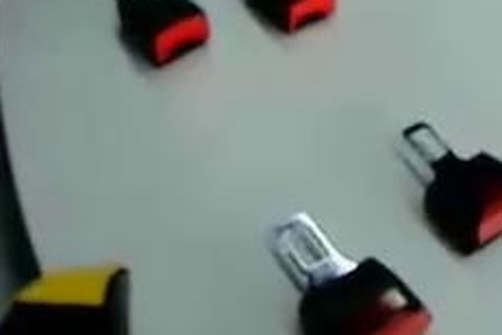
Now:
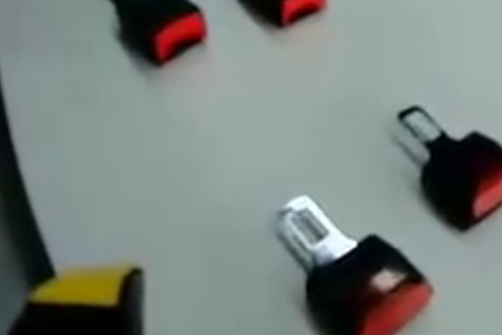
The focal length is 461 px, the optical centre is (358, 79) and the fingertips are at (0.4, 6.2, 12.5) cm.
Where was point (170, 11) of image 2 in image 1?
[173, 12]
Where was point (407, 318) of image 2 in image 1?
out of view
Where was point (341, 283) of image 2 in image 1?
[338, 305]
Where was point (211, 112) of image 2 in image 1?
[212, 118]
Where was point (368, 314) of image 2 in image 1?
out of view
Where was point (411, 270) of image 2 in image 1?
[410, 296]
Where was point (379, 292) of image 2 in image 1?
[387, 310]
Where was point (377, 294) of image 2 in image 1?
[384, 313]
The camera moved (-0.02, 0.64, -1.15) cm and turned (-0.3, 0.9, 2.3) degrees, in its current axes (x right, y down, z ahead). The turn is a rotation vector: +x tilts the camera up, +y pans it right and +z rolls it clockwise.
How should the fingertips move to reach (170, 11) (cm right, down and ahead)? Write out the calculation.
Match in image 1: (173, 12)
Lens distortion: too large to triangulate
Depth by eye ≈ 31.8 cm
Right of the camera ≈ -13.9 cm
Down from the camera ≈ -5.0 cm
From the fingertips = (right, down, depth) - fingertips = (-13.9, -5.0, 31.8) - (0.4, 6.2, 12.5) = (-14.3, -11.2, 19.3) cm
Between the fingers? no
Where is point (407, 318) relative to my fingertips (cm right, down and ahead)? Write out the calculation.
Match in image 1: out of view, so can't triangulate
Depth by eye ≈ 20.6 cm
Right of the camera ≈ 2.4 cm
Down from the camera ≈ 11.9 cm
From the fingertips = (right, down, depth) - fingertips = (2.4, 11.9, 20.6) - (0.4, 6.2, 12.5) = (2.0, 5.7, 8.1) cm
Between the fingers? no
